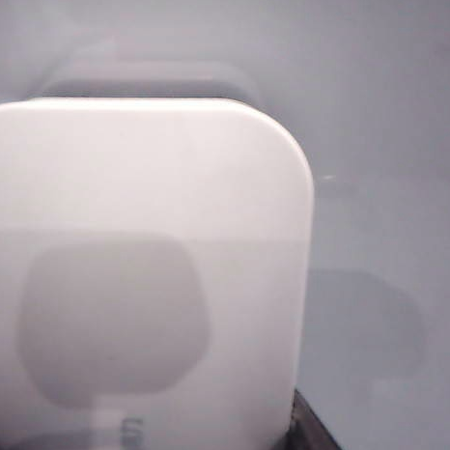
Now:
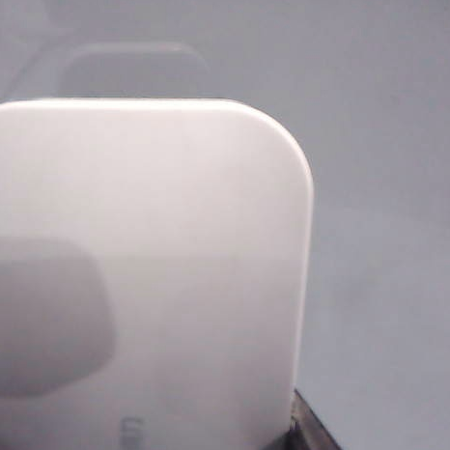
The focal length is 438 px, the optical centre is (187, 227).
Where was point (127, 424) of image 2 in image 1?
moved
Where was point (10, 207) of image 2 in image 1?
moved
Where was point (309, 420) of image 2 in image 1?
on the gripper
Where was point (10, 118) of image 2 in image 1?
on the gripper
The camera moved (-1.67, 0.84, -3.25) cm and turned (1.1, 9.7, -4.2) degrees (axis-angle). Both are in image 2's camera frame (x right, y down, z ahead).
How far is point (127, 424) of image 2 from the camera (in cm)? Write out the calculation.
In image 1: it moved, so can't triangulate
Estimated depth ≈ 8.6 cm
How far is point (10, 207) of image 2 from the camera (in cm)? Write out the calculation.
In image 1: it moved, so can't triangulate
Estimated depth ≈ 7.3 cm
